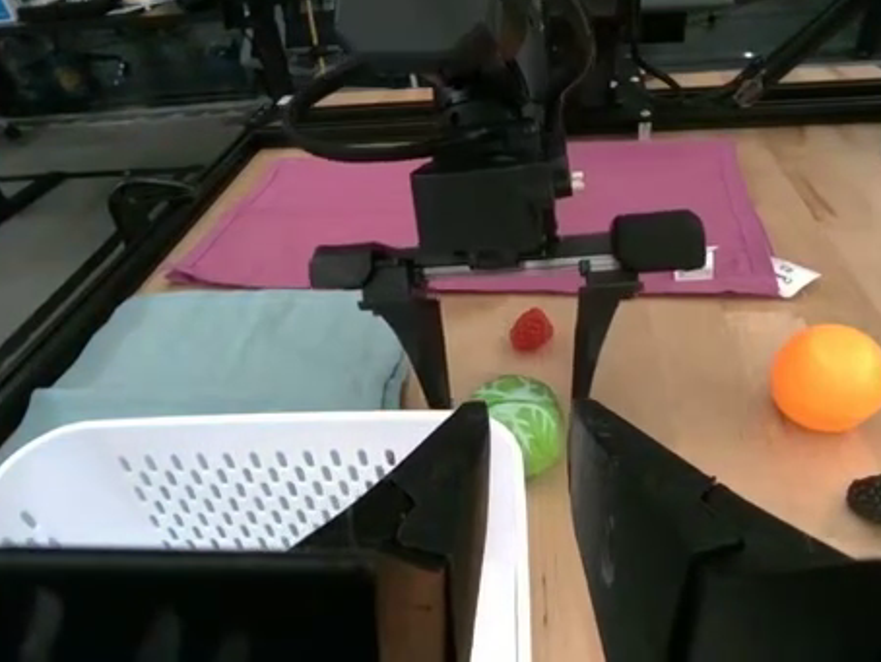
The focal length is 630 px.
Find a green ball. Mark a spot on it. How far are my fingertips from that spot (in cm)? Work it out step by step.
Where the fingertips would meet: pixel (531, 428), depth ~ 11.0 cm
Green ball: pixel (521, 400), depth ~ 30.4 cm
Ahead = object depth - fingertip depth = 30.4 - 11.0 = 19.4 cm
Right of the fingertips ~ 1.3 cm
Down from the fingertips ~ 2.1 cm
Distance = sqrt(ahead**2 + right**2 + down**2) = sqrt(19.4**2 + 1.3**2 + 2.1**2) = 19.6 cm
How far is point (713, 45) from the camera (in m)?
3.50
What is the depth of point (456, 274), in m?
0.31
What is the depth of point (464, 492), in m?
0.07
